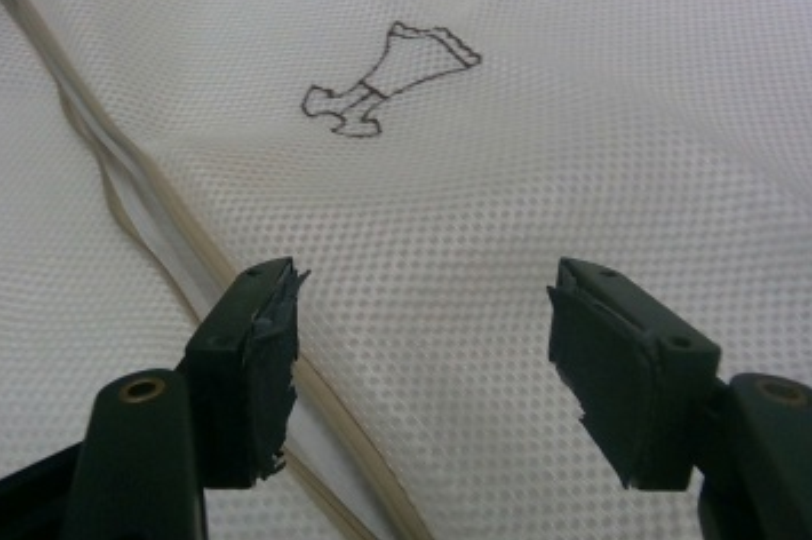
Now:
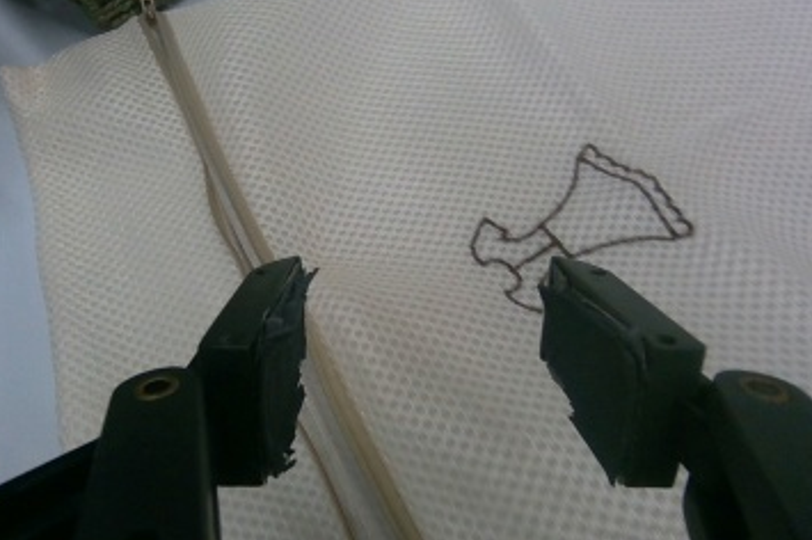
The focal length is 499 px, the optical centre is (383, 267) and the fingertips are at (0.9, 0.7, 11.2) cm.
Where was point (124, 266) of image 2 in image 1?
out of view
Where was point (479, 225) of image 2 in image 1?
[308, 91]
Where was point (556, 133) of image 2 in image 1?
[368, 18]
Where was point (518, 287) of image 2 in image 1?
[343, 125]
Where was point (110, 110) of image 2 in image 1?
out of view
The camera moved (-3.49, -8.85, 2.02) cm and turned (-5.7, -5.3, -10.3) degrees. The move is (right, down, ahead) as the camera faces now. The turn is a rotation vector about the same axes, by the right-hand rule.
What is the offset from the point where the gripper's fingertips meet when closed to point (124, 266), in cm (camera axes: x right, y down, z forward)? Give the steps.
In image 1: out of view, so can't triangulate
Depth by eye ≈ 19.8 cm
Right of the camera = (x - centre x) · depth / focal length = (124 - 383) · 19.8 / 499 = -10.3 cm
Down from the camera = (y - centre y) · depth / focal length = (266 - 267) · 19.8 / 499 = 0.0 cm
From the fingertips = (right, down, depth) - fingertips = (-10.3, 0.0, 19.8) - (0.9, 0.7, 11.2) = (-11.2, -0.7, 8.6) cm
Between the fingers? no
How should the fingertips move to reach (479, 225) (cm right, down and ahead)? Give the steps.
In image 1: (308, 91)
Lens distortion: small
Without the rotation = (308, 91) rotated by (5.7, 5.3, 10.3) degrees = (391, 28)
Disparity in y = 28 - 225 = -197 px
Pixels from centre = 28 - 267 = -239 px
Depth = (focal length · move down - pixels from centre · move ahead) / disparity = (499 · (-8.85) - (-239) · 2.02) / (-197) = (-4416.15 - (-482.78)) / (-197) = -3933.37 / (-197) = 20.0 cm
Right of the camera = (x - centre x) · depth / focal length = (479 - 383) · 20.0 / 499 = 3.8 cm
Down from the camera = (y - centre y) · depth / focal length = (225 - 267) · 20.0 / 499 = -1.7 cm
From the fingertips = (right, down, depth) - fingertips = (3.8, -1.7, 20.0) - (0.9, 0.7, 11.2) = (2.9, -2.4, 8.8) cm
Between the fingers? no
